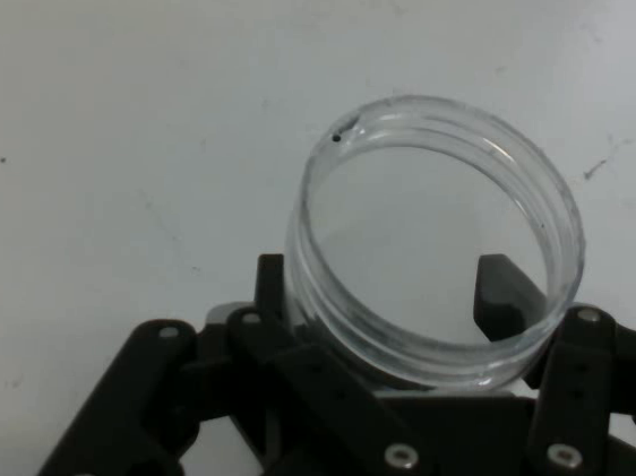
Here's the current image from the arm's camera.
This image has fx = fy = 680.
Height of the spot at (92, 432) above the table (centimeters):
20.0
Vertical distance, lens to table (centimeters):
31.1
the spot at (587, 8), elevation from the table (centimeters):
0.0
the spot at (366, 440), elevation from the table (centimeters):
21.3
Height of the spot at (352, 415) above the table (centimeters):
21.0
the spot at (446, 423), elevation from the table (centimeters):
20.2
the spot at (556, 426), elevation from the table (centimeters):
21.0
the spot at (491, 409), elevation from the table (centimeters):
20.0
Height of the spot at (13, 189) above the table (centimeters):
0.0
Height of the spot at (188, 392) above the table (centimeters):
17.8
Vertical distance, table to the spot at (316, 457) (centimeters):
20.3
